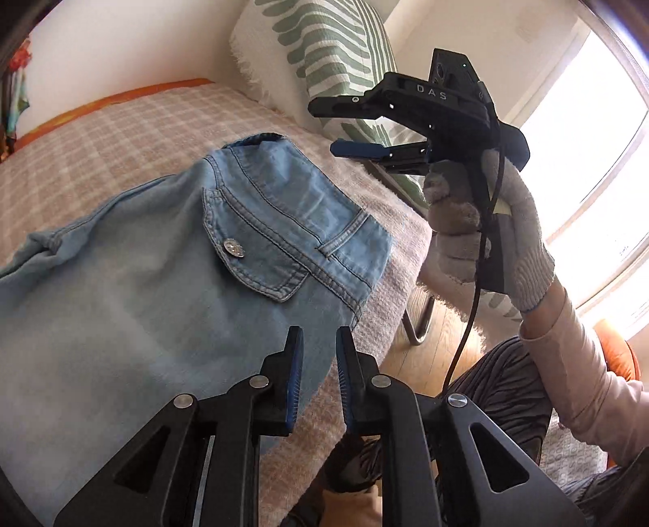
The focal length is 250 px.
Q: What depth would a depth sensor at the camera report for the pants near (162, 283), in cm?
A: 15.0 cm.
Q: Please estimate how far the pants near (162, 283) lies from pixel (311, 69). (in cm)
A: 45.7 cm.
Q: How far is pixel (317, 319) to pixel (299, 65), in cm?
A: 49.5 cm.
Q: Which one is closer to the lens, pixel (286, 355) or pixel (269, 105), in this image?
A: Pixel (286, 355).
